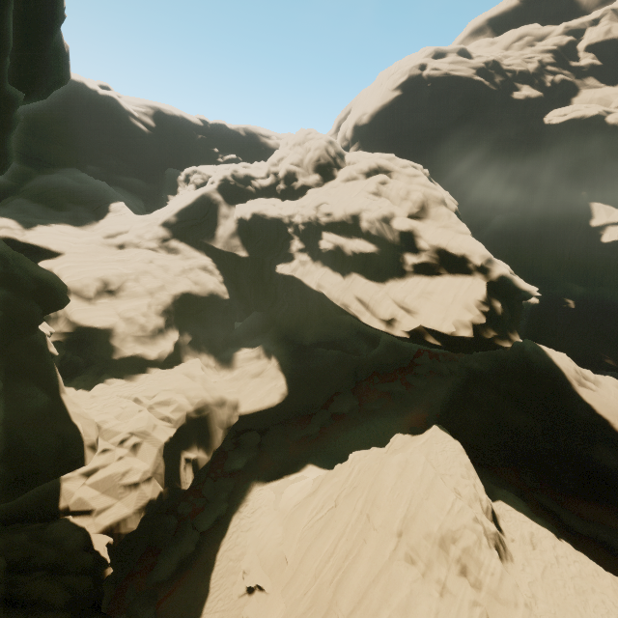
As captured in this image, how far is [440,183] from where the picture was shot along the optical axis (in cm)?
6631

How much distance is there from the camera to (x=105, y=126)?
4353cm

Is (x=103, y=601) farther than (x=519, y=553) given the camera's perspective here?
No

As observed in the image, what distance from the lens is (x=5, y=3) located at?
10.6 m

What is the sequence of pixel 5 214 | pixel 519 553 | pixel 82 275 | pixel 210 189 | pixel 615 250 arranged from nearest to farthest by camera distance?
pixel 519 553 < pixel 82 275 < pixel 5 214 < pixel 210 189 < pixel 615 250

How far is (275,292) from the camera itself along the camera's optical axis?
34.2m

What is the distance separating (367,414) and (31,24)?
38.9m

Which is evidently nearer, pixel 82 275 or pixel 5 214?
pixel 82 275

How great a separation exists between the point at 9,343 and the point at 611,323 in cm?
6577

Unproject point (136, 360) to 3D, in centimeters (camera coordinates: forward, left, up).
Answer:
(2252, 1256, -376)

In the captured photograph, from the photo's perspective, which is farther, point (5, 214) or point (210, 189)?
point (210, 189)

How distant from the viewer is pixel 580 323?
47.5m

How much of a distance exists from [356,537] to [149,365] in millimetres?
17727

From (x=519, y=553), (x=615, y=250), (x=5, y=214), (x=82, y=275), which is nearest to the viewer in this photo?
(x=519, y=553)

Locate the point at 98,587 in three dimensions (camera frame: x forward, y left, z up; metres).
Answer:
(9.85, 6.73, -8.88)

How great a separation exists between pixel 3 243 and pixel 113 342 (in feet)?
34.5

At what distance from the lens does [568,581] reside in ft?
48.5

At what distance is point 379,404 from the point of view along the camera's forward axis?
120ft

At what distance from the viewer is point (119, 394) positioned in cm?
1967

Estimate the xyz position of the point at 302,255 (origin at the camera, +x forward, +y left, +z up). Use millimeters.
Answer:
(31234, 634, 5417)

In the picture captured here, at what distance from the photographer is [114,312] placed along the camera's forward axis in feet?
77.6

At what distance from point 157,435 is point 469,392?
2847cm

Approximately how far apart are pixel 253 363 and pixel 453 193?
194 feet
